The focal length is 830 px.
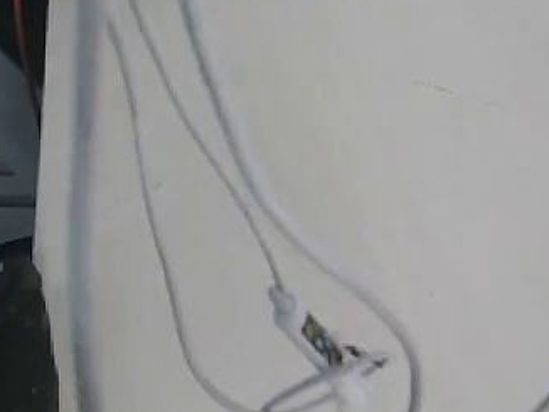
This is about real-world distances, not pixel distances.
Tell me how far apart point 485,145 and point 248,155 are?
0.146m

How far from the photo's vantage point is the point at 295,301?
1.441 feet

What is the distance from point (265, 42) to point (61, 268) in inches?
9.22

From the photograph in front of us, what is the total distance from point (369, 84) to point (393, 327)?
0.199m

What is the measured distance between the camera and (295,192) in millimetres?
500

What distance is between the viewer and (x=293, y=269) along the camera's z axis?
45.9cm

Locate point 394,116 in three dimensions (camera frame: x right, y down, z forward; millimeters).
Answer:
(78, -57, 531)

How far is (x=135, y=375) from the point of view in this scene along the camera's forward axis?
1.416ft

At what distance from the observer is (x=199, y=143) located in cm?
54.7

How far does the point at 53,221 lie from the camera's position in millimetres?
525

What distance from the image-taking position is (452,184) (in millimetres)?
479

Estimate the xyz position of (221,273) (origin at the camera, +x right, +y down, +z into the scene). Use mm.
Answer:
(-29, 37, 467)

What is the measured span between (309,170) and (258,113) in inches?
2.86

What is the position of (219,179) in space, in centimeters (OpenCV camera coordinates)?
(-3.4, -1.7, 52.2)

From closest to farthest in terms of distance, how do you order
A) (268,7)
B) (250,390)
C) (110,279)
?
(250,390) < (110,279) < (268,7)

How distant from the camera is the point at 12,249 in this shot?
1.467 m

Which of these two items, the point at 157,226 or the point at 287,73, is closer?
the point at 157,226

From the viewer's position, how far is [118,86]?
61.9 cm

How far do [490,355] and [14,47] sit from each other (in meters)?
1.083

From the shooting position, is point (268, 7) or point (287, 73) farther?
point (268, 7)

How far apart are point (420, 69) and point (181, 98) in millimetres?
168

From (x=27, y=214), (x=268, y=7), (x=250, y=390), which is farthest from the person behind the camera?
(x=27, y=214)
